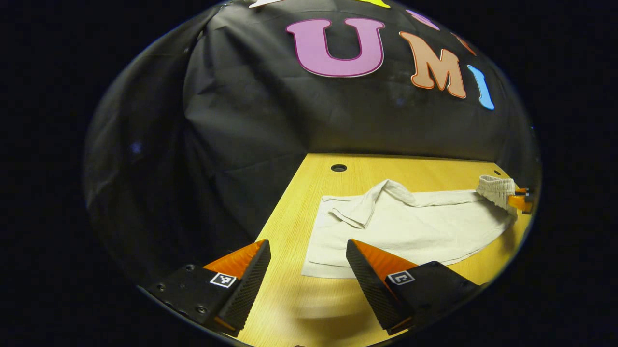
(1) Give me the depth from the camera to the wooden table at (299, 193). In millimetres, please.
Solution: 384
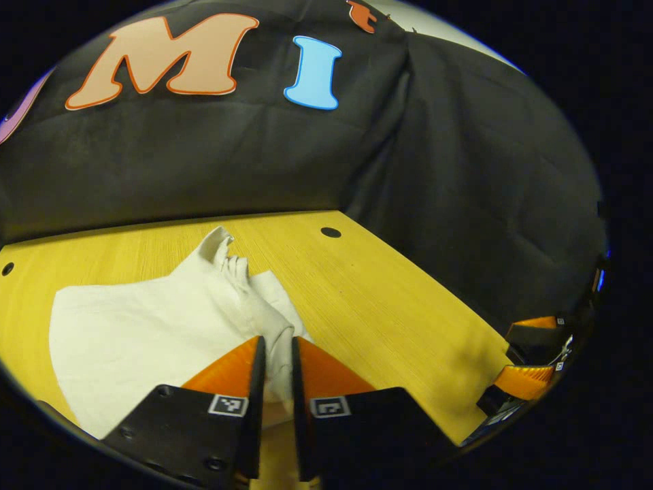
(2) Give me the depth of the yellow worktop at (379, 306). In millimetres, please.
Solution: 349
